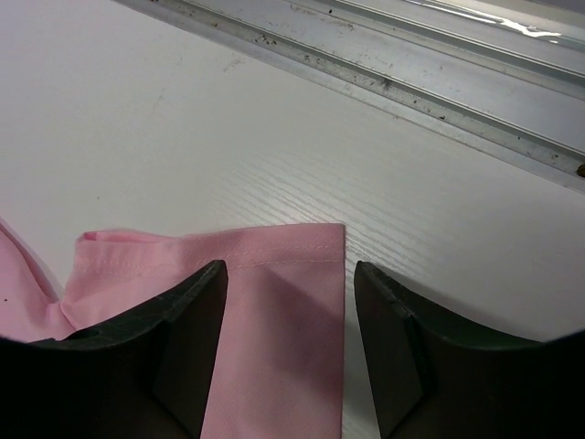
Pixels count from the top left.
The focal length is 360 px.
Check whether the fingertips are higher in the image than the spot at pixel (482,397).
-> yes
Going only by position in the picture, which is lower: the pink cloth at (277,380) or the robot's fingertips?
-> the pink cloth at (277,380)
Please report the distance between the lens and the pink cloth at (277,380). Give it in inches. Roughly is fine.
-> 6in
